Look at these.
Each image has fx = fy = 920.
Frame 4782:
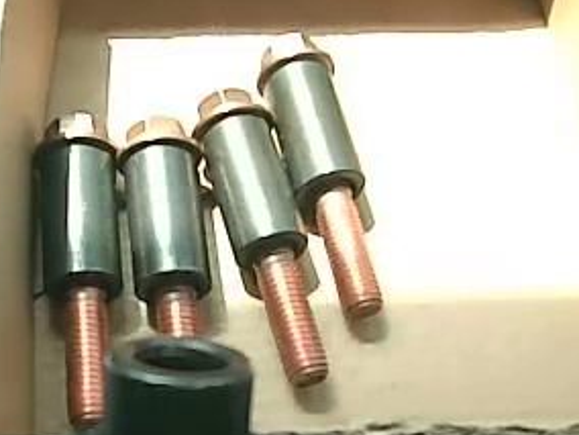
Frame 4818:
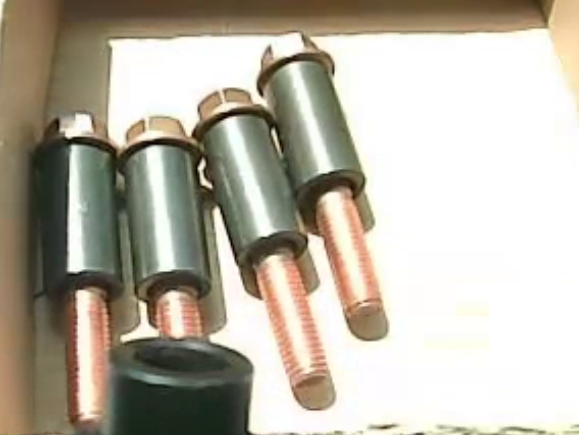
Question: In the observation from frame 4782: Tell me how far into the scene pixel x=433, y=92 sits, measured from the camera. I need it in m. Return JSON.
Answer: {"value_m": 0.256}

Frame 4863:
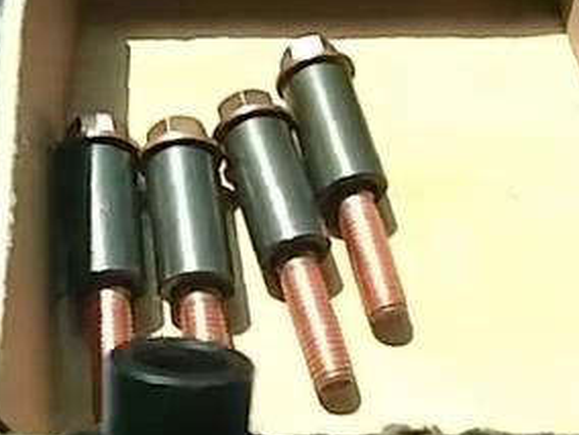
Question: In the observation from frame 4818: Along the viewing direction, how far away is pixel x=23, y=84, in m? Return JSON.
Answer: {"value_m": 0.207}

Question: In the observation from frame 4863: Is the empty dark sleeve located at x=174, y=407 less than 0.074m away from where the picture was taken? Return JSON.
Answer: {"value": false}

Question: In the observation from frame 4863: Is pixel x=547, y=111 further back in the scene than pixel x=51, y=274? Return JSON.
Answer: {"value": true}

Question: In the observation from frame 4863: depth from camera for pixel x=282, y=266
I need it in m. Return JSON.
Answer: {"value_m": 0.211}

